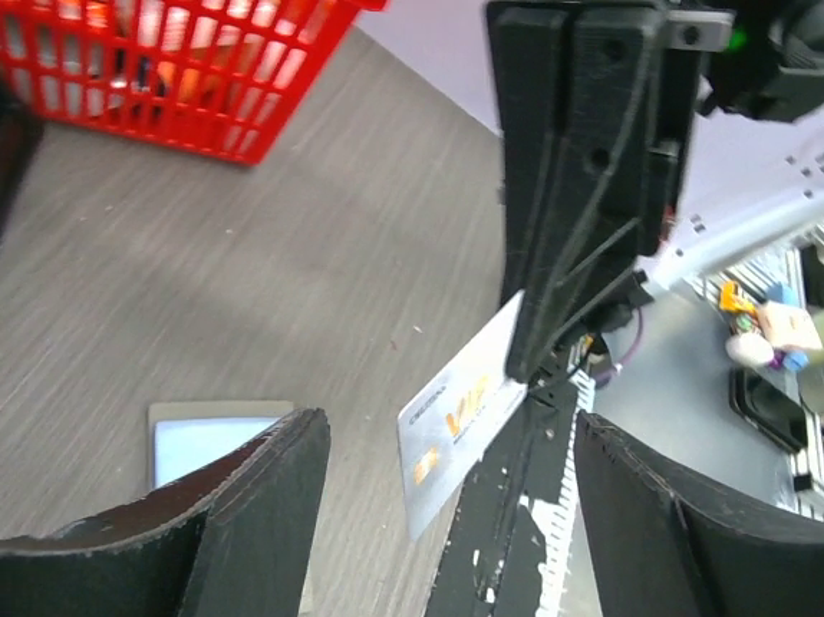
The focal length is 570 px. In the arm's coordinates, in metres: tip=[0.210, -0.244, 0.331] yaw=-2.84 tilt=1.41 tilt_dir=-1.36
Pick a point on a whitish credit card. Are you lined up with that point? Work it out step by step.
Whitish credit card: pixel (451, 422)
Going straight down, the gripper lands at: (226, 568)
Gap right in the image ≈ 0.019 m
Gap up in the image ≈ 0.013 m
Image right, in the arm's axes = (cos(yaw), sin(yaw)) = (cos(-2.84), sin(-2.84)) = (-0.955, -0.297)
Image up, in the arm's axes = (-sin(yaw), cos(yaw)) = (0.297, -0.955)
Move = gap right × image right + gap up × image up = 0.019 × (-0.955, -0.297) + 0.013 × (0.297, -0.955) = (-0.014, -0.018) m
Goal = tip + move = (0.210, -0.244) + (-0.014, -0.018) = (0.196, -0.262) m
Distance to move = √((-0.014)² + (-0.018)²) = 0.023 m
Lined up (within 0.02 m)? 0.023 ≥ 0.02, so no
